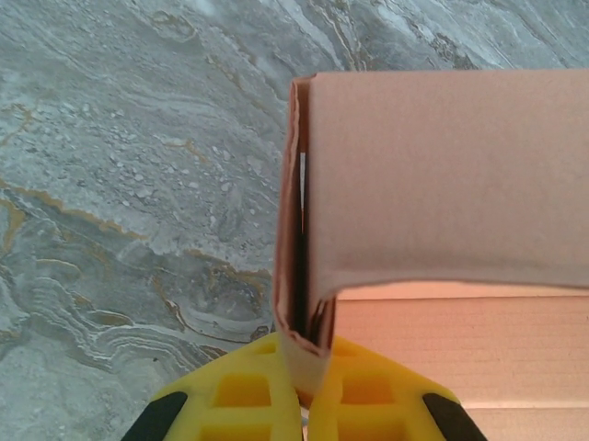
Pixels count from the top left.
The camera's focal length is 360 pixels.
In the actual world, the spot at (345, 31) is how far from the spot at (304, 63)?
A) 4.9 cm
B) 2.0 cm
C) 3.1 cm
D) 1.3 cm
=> A
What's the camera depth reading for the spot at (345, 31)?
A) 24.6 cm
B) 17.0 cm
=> A
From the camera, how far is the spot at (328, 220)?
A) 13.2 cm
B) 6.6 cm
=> B
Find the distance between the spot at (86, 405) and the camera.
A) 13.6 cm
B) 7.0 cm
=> A
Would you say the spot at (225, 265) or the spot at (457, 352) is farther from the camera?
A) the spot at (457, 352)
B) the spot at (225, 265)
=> B
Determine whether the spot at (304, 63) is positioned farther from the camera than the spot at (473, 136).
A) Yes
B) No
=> A
